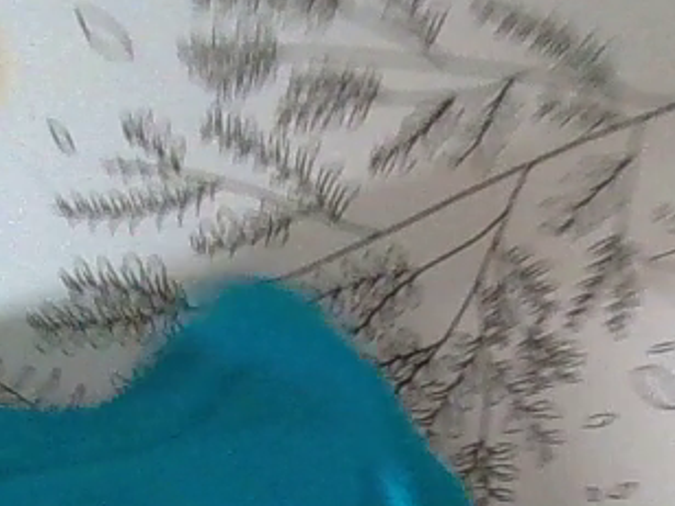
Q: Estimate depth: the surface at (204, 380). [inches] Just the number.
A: 5.5
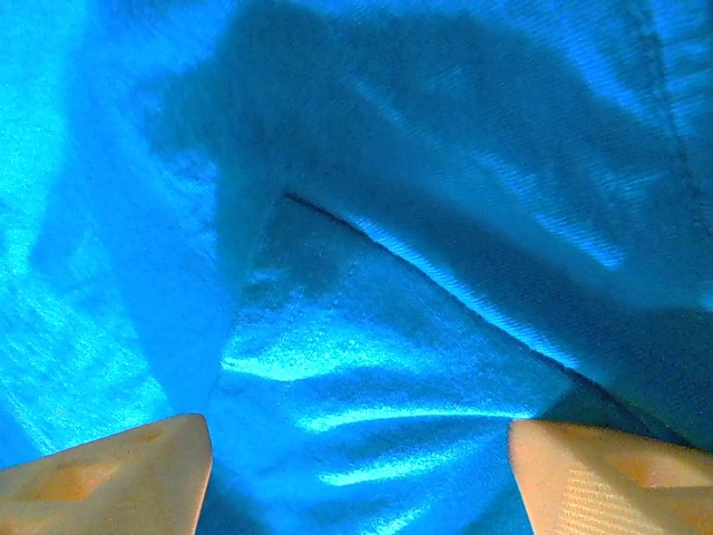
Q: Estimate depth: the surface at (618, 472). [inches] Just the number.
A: 2.6
